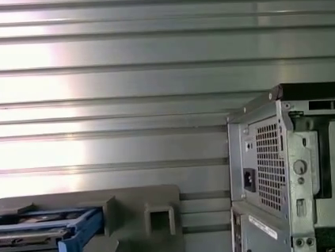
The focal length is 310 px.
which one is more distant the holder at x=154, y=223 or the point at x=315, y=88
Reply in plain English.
the holder at x=154, y=223

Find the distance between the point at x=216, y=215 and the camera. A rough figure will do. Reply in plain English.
Looks like 370 millimetres.

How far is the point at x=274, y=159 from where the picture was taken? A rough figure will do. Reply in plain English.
Estimated at 265 millimetres.

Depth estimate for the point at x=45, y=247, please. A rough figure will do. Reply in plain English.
The camera is 211 millimetres from the point at x=45, y=247.

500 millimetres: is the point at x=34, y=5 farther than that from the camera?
No

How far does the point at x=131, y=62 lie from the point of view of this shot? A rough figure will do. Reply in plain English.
About 385 millimetres from the camera.

